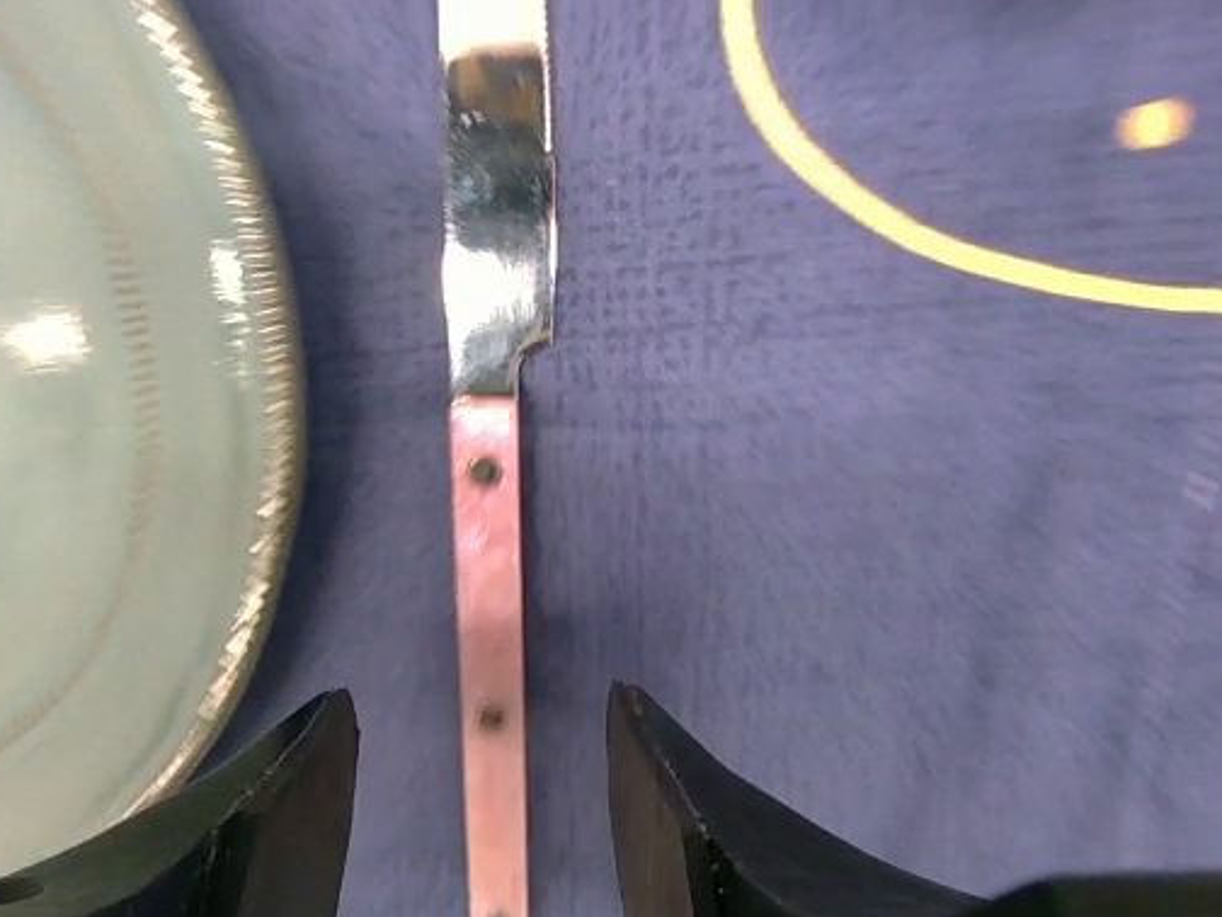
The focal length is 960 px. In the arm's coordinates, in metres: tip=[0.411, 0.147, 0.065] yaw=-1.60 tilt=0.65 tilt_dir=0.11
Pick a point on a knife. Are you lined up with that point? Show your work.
Knife: pixel (500, 234)
Going straight down, the gripper lands at: (500, 655)
Gap right in the picture ≈ 0.002 m
Gap up in the picture ≈ 0.072 m
Picture right, in the arm's axes = (cos(yaw), sin(yaw)) = (cos(-1.60), sin(-1.60)) = (-0.029, -1.000)
Picture up, in the arm's axes = (-sin(yaw), cos(yaw)) = (1.000, -0.029)
Move = gap right · picture right + gap up · picture up = 0.002 · (-0.029, -1.000) + 0.072 · (1.000, -0.029) = (0.072, -0.004) m
New position = tip + move = (0.411, 0.147) + (0.072, -0.004) = (0.483, 0.143) m
Distance to move = √(0.072² + (-0.004)²) = 0.072 m
Lined up (within 0.02 m)? 0.072 ≥ 0.02, so no
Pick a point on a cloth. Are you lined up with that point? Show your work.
Cloth: pixel (927, 527)
Going straight down, the gripper lands at: (500, 655)
Gap right in the picture ≈ 0.074 m
Gap up in the picture ≈ 0.023 m
Picture right, in the arm's axes = (cos(yaw), sin(yaw)) = (cos(-1.60), sin(-1.60)) = (-0.029, -1.000)
Picture up, in the arm's axes = (-sin(yaw), cos(yaw)) = (1.000, -0.029)
Move = gap right · picture right + gap up · picture up = 0.074 · (-0.029, -1.000) + 0.023 · (1.000, -0.029) = (0.021, -0.075) m
New position = tip + move = (0.411, 0.147) + (0.021, -0.075) = (0.432, 0.072) m
Distance to move = √(0.021² + (-0.075)²) = 0.078 m
Lined up (within 0.02 m)? 0.078 ≥ 0.02, so no
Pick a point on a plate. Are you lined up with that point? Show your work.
Plate: pixel (15, 374)
Going straight down, the gripper lands at: (500, 655)
Gap right in the picture ≈ -0.083 m
Gap up in the picture ≈ 0.051 m
Picture right, in the arm's axes = (cos(yaw), sin(yaw)) = (cos(-1.60), sin(-1.60)) = (-0.029, -1.000)
Picture up, in the arm's axes = (-sin(yaw), cos(yaw)) = (1.000, -0.029)
Move = gap right · picture right + gap up · picture up = -0.083 · (-0.029, -1.000) + 0.051 · (1.000, -0.029) = (0.053, 0.082) m
New position = tip + move = (0.411, 0.147) + (0.053, 0.082) = (0.464, 0.229) m
Distance to move = √(0.053² + 0.082²) = 0.098 m
Lined up (within 0.02 m)? 0.098 ≥ 0.02, so no
